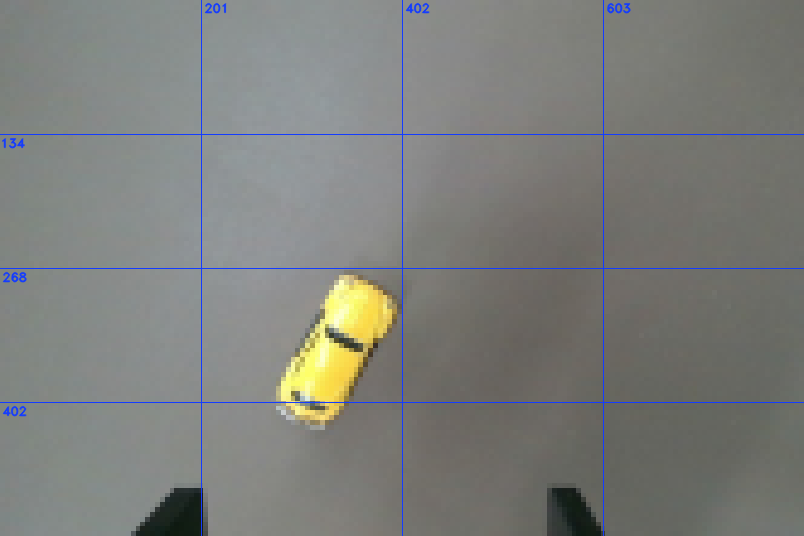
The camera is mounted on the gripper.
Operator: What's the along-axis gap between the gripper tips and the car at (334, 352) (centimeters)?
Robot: 22.3cm
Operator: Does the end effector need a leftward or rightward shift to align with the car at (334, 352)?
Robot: left
